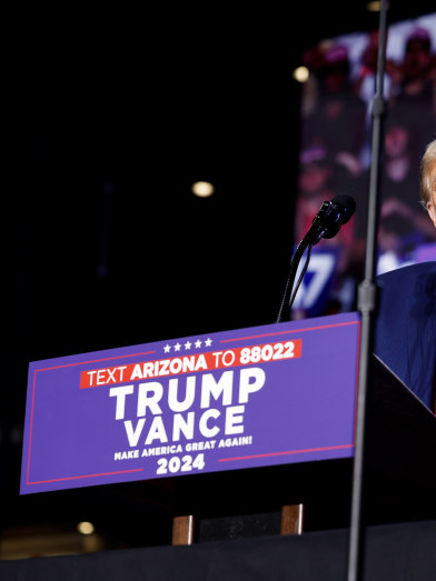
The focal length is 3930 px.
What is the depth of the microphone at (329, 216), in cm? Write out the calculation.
Opposite edges: (347, 194), (315, 244)
Real span across the line of sight: about 11.5 cm
Apparent span = sqrt((347 - 315)^2 + (244 - 194)^2) = 59 px
Distance = focal length * real span / apparent span = 3930 * 11.5 / 59 = 766.0 cm
